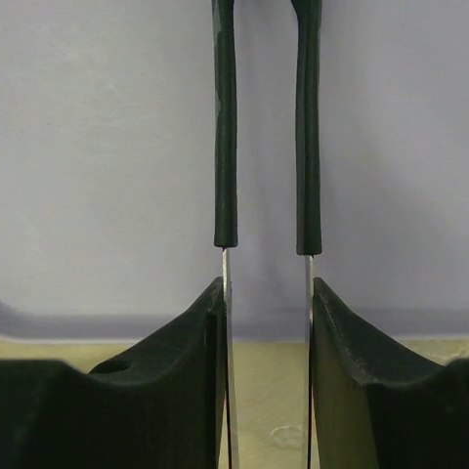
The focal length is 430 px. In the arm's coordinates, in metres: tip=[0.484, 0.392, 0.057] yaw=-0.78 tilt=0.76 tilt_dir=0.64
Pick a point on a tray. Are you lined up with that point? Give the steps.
Tray: at (457, 147)
Spot straight below the gripper: (258, 264)
Error right in the picture ≈ 0.088 m
Error up in the picture ≈ 0.050 m
Picture right, in the arm's axes = (cos(yaw), sin(yaw)) = (cos(-0.78), sin(-0.78)) = (0.711, -0.703)
Picture up, in the arm's axes = (-sin(yaw), cos(yaw)) = (0.703, 0.711)
Move = error right × picture right + error up × picture up = 0.088 × (0.711, -0.703) + 0.050 × (0.703, 0.711) = (0.098, -0.026) m
New position = tip + move = (0.484, 0.392) + (0.098, -0.026) = (0.582, 0.366) m
Length of the move = √(0.098² + (-0.026)²) = 0.101 m
Lined up (within 0.02 m)? 0.101 ≥ 0.02, so no
